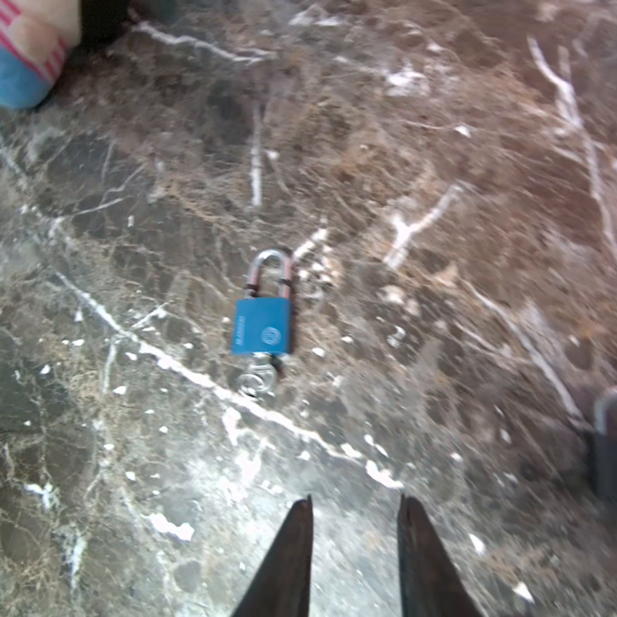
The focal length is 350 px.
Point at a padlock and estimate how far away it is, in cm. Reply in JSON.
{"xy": [261, 318], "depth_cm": 22.2}
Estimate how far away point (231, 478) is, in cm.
21.4
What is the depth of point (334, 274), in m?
0.235
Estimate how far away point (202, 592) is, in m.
0.202
